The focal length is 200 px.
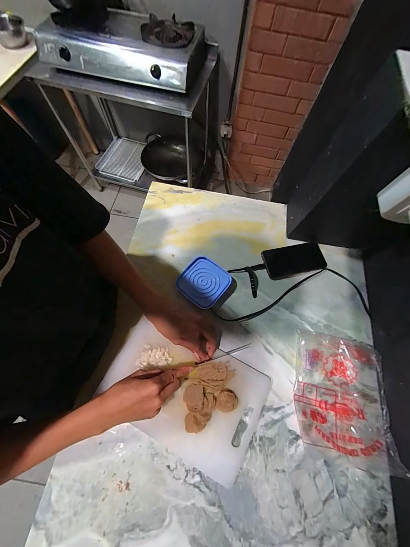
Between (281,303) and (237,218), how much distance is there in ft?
0.824

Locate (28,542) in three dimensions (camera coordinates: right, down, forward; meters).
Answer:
(-0.276, 0.418, 0.316)

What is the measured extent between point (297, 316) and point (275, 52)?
44.28 inches

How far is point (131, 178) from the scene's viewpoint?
1.424 metres

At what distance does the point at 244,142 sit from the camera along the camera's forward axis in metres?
1.271

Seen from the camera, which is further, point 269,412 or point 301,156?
point 301,156

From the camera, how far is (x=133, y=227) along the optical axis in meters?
1.521

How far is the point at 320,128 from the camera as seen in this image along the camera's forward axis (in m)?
1.066

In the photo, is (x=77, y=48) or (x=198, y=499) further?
(x=77, y=48)

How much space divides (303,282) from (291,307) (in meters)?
0.073

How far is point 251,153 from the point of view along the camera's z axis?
132.2 cm

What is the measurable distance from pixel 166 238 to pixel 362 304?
503mm

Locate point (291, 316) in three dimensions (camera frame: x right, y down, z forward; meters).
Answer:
(0.199, 0.098, 0.465)

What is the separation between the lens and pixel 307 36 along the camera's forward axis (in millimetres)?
842

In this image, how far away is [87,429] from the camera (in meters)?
0.297

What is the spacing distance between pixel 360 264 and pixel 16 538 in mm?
1742

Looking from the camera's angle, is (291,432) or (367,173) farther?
(291,432)

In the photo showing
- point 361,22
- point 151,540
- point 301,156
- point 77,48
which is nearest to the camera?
point 151,540

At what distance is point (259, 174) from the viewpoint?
4.686ft

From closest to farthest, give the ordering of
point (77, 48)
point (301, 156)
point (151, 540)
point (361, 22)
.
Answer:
1. point (151, 540)
2. point (361, 22)
3. point (77, 48)
4. point (301, 156)

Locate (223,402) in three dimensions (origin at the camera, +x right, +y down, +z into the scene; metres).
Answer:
(0.034, 0.238, 0.374)

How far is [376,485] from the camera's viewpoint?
1.174 feet

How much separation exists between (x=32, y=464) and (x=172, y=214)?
1.715 feet
